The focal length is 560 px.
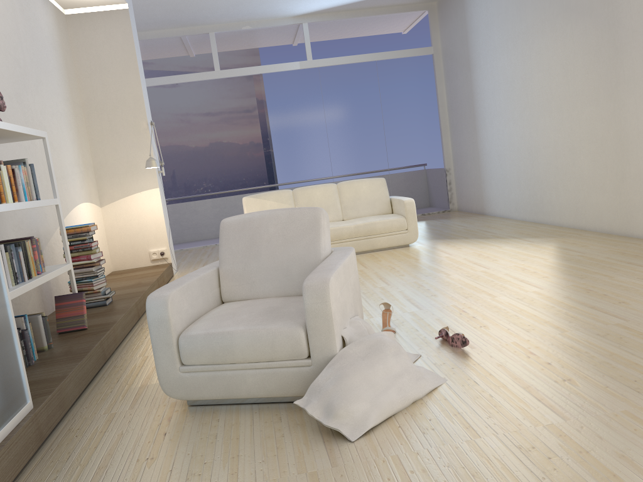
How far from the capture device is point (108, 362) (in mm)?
3614

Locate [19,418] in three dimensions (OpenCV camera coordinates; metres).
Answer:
(-1.28, 0.75, 2.36)

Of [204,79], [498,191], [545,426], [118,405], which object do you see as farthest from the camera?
[204,79]

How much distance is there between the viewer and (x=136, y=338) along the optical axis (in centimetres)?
411

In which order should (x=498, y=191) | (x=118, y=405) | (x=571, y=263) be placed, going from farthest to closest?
(x=498, y=191) > (x=571, y=263) > (x=118, y=405)

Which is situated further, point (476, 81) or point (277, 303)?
point (476, 81)

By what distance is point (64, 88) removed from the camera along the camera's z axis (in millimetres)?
5936

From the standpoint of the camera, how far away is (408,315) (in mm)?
3751

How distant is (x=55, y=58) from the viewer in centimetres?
579

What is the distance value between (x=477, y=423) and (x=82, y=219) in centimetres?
495

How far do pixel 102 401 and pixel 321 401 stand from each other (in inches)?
52.4

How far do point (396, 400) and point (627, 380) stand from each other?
99 cm

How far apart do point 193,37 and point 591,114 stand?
21.2 ft

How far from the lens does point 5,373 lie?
230 centimetres

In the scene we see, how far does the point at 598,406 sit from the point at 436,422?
630 millimetres

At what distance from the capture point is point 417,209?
32.3ft

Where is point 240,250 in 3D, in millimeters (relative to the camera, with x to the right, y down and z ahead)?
(-460, 51, 3148)

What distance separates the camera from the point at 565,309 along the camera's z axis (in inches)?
136

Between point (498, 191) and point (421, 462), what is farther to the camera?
point (498, 191)

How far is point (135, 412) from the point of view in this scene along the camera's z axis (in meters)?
2.72

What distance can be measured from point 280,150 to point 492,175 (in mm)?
3478

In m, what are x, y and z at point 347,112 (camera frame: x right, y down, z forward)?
(0.45, -2.20, 9.51)

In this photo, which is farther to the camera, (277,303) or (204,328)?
(277,303)
